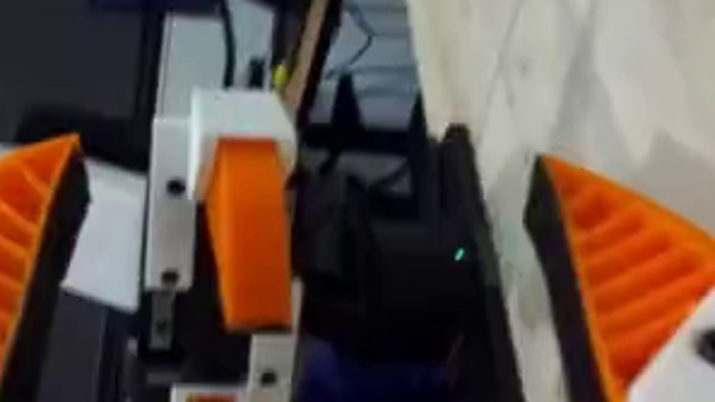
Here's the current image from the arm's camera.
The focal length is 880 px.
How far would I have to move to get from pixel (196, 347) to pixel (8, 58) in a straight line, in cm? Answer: 211.0
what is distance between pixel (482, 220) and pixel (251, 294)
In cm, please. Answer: 28.9
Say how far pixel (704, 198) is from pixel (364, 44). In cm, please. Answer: 228.3
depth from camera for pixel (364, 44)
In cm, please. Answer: 256.5
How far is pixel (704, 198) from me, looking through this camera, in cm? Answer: 33.1
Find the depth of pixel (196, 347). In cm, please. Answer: 37.5
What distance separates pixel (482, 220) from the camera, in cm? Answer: 53.4
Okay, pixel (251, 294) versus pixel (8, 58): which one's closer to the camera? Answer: pixel (251, 294)
